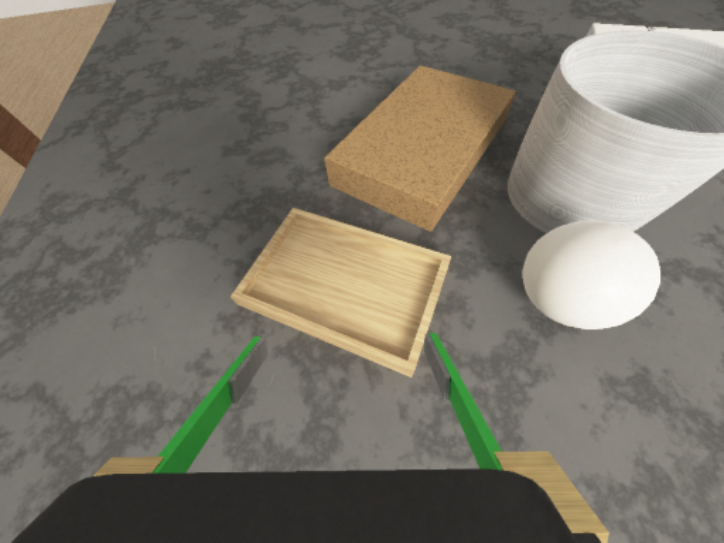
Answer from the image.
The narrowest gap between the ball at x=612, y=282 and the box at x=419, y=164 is 0.07 m.
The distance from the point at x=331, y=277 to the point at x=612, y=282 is 0.17 m.
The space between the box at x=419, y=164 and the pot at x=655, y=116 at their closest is 0.03 m.
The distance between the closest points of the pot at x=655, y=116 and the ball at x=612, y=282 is 0.02 m.
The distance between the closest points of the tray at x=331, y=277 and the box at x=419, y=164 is 0.03 m.
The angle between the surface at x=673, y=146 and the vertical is 0 degrees.
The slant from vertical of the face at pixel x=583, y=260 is 54 degrees.
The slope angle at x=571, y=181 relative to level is 88 degrees.
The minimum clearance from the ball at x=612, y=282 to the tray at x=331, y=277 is 0.05 m.
